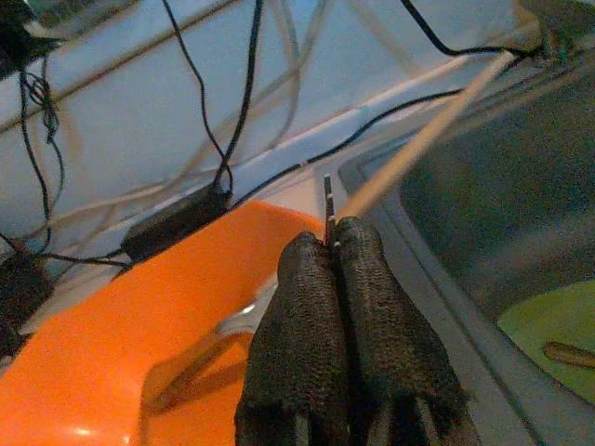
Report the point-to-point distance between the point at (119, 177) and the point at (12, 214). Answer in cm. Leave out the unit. 15.4
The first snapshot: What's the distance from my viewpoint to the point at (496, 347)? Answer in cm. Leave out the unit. 15.5
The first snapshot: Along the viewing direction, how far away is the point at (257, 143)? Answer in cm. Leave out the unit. 46.3
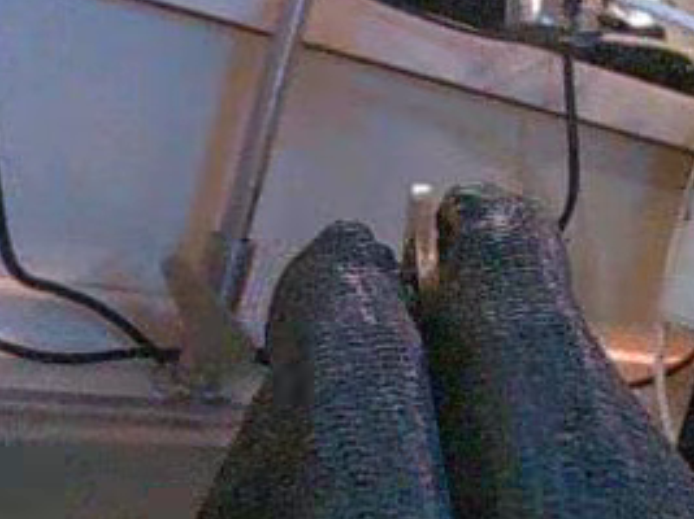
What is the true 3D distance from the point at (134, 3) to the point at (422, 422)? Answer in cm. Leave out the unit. 50.3
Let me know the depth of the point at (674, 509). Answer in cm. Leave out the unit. 6.3
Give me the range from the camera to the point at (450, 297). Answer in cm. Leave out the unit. 8.5
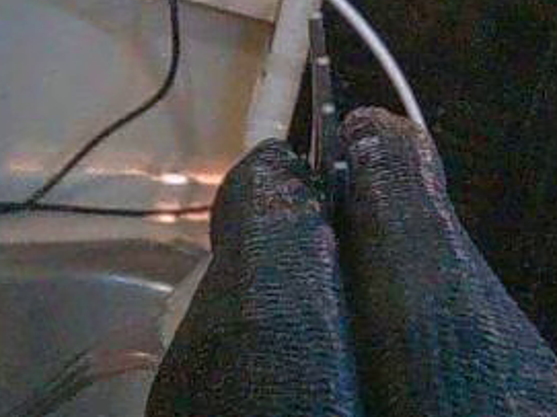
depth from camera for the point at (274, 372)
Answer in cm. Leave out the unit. 6.2
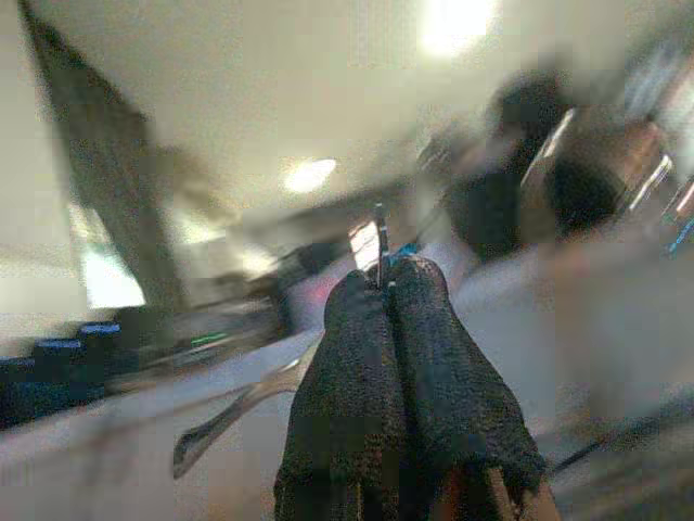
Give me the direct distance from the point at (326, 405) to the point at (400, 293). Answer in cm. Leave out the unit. 2.8
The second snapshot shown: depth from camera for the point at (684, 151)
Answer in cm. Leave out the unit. 72.5
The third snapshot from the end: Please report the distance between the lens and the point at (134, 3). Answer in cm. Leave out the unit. 53.6
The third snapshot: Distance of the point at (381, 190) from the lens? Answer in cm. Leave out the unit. 8.4
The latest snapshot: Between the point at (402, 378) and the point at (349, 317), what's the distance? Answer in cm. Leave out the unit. 1.6
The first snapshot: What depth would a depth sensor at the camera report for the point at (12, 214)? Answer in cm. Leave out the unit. 48.3
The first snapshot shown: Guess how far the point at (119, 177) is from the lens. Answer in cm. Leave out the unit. 46.6
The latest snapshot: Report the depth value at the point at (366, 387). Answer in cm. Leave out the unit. 6.2
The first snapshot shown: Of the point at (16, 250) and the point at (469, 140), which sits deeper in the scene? point at (16, 250)
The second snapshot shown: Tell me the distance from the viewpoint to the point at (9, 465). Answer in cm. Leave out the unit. 47.5
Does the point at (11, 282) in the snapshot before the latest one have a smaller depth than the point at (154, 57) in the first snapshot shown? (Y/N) N
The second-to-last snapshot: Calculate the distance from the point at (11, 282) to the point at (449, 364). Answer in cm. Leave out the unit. 53.3
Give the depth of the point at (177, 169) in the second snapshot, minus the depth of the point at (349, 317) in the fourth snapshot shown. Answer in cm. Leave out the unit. 50.0
